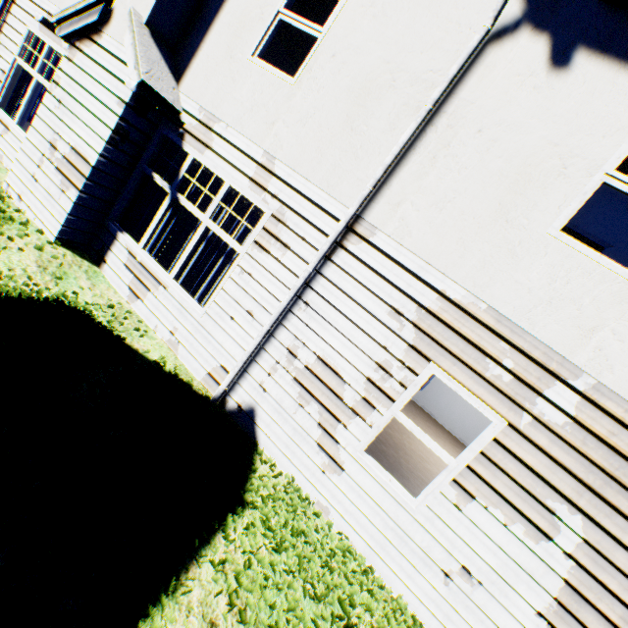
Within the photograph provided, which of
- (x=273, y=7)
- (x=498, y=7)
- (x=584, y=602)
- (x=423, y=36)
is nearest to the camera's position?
(x=584, y=602)

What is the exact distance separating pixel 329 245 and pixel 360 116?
6.00 feet

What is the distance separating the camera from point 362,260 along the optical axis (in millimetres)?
4203

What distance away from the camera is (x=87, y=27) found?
531 centimetres

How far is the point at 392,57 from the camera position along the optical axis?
416 centimetres

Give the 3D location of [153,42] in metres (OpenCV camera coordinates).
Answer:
(-2.58, -4.36, 5.05)

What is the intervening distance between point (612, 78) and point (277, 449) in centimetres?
593

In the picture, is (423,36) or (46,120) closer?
(423,36)

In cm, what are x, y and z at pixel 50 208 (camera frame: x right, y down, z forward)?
(-467, -187, 556)

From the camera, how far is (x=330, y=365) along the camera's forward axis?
169 inches

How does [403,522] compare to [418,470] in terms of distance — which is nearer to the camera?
[403,522]

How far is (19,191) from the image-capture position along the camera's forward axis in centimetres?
590

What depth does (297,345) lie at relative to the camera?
14.7 ft

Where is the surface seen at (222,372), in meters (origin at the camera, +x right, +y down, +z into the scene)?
(-1.43, 0.91, 4.91)

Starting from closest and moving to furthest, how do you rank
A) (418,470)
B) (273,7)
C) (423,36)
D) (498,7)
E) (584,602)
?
(584,602) → (498,7) → (423,36) → (273,7) → (418,470)

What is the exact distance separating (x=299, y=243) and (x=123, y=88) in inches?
153

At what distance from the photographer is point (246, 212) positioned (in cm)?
521

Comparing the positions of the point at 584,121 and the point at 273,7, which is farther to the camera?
the point at 273,7

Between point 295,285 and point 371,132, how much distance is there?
228 centimetres

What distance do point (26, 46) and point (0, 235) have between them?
593 centimetres

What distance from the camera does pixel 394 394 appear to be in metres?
4.00

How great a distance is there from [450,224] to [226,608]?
446 cm

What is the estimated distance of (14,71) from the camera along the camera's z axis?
7195 millimetres
